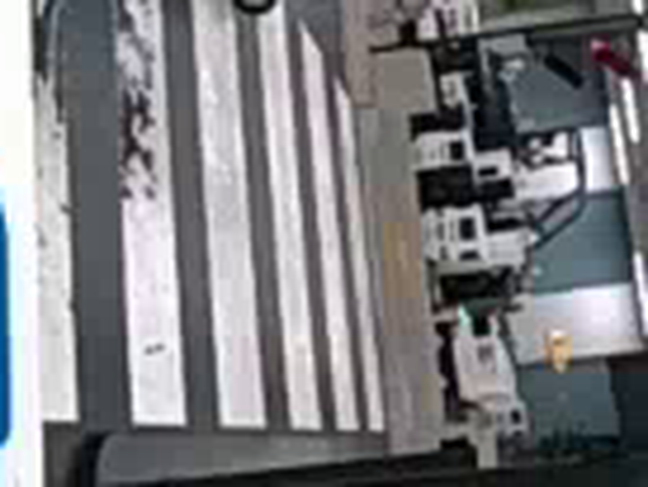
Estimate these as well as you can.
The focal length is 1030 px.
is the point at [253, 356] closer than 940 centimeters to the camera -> Yes.
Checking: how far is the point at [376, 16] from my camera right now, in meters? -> ~7.306 meters.
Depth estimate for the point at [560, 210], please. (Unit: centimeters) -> ~961.0 centimeters.
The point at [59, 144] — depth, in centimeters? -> ~243.5 centimeters.
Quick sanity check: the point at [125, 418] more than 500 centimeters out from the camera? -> No.
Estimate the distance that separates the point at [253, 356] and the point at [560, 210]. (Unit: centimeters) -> ~633.8 centimeters.
